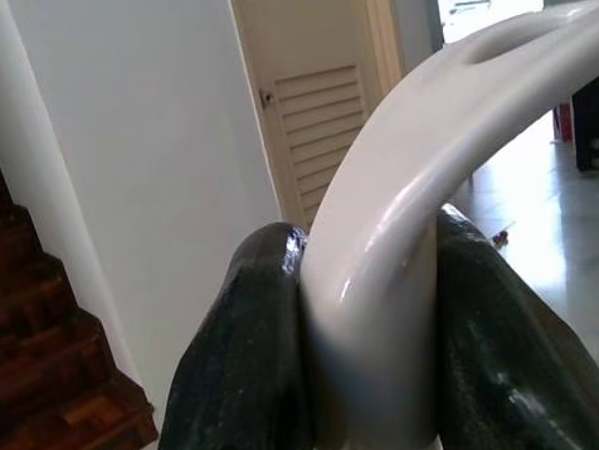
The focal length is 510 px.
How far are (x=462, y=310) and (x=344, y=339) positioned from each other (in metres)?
0.015

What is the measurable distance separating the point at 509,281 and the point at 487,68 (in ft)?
0.089

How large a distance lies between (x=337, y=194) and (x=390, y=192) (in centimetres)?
1.1

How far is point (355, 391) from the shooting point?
0.220ft

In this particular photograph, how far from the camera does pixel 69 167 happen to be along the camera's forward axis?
1012 millimetres

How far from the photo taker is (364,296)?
0.200ft

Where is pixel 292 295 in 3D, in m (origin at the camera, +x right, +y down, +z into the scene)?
(-0.001, 0.010, 0.069)

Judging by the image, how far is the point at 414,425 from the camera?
71 millimetres

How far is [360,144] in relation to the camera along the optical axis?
0.076 meters

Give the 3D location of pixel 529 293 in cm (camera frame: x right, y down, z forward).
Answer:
(2.8, 0.8, 6.3)

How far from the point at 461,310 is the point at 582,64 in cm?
3.2

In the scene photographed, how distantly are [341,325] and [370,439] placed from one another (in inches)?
0.79

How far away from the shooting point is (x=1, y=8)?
0.964 m

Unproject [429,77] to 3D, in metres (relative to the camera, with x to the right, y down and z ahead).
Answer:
(0.019, -0.021, 0.074)

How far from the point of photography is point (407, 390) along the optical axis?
6.7 cm

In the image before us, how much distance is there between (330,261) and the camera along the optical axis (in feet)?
0.213

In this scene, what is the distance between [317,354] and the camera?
6.7 cm
